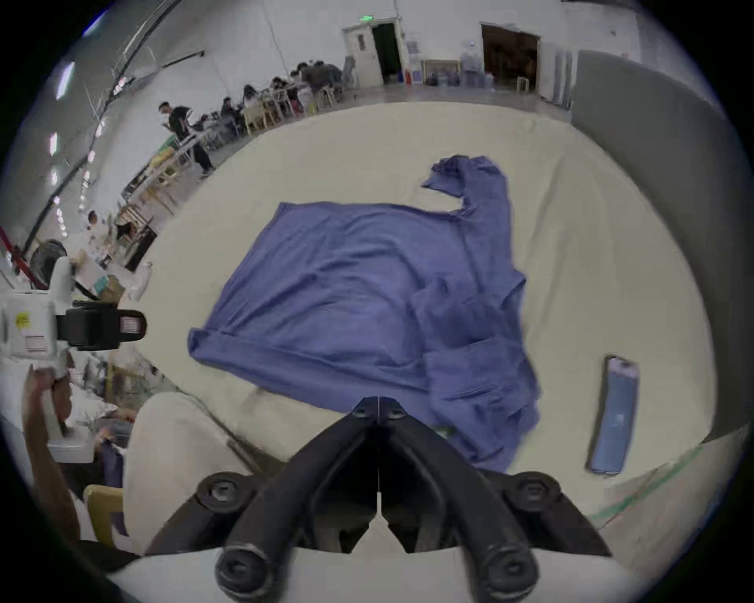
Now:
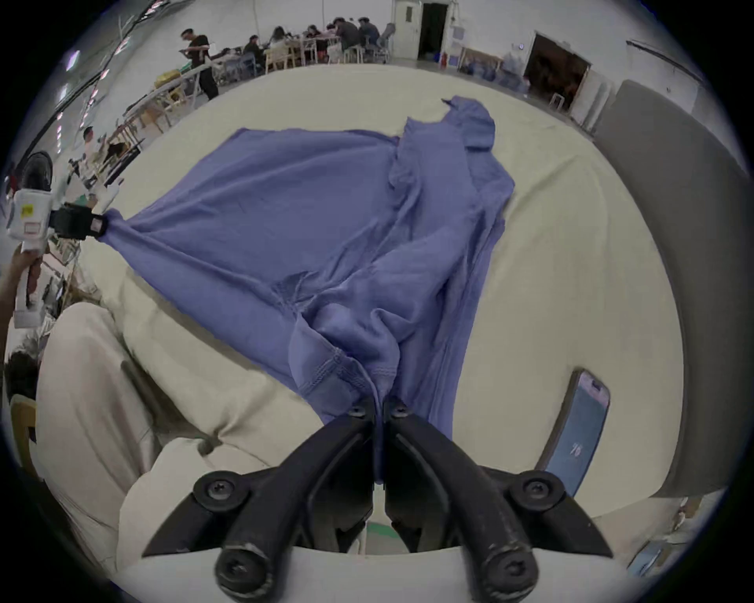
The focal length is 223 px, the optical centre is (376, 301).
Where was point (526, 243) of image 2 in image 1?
[549, 266]
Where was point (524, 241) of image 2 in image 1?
[546, 265]
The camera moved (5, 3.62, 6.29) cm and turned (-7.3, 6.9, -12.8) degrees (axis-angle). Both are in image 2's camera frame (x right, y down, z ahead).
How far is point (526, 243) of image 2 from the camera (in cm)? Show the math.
In image 1: (549, 266)
Lens distortion: too large to triangulate
Depth by eye: about 22.2 cm
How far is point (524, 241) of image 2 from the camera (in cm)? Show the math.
In image 1: (546, 265)
Lens distortion: too large to triangulate
Depth by eye: about 22.3 cm
